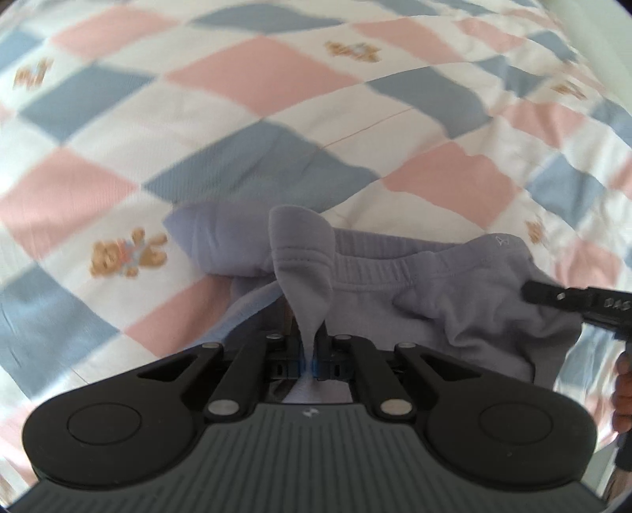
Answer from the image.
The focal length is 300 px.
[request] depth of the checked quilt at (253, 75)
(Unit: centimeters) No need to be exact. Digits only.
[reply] 28
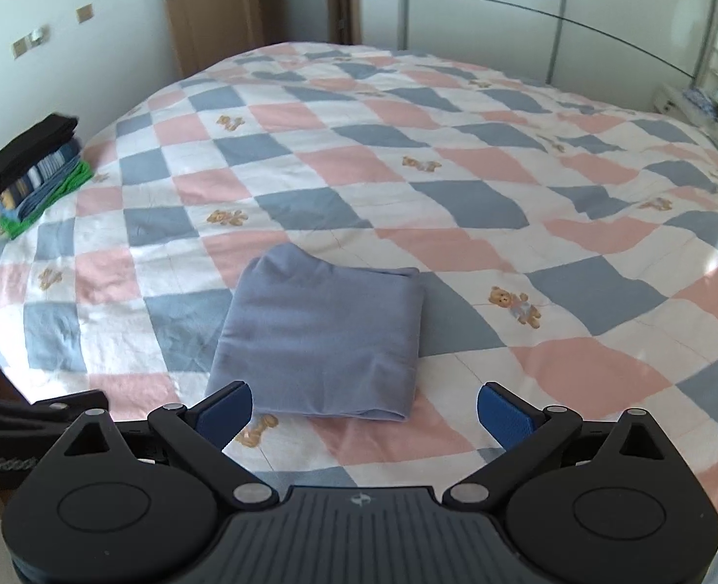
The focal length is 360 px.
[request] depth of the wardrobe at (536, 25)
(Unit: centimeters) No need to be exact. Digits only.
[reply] 136
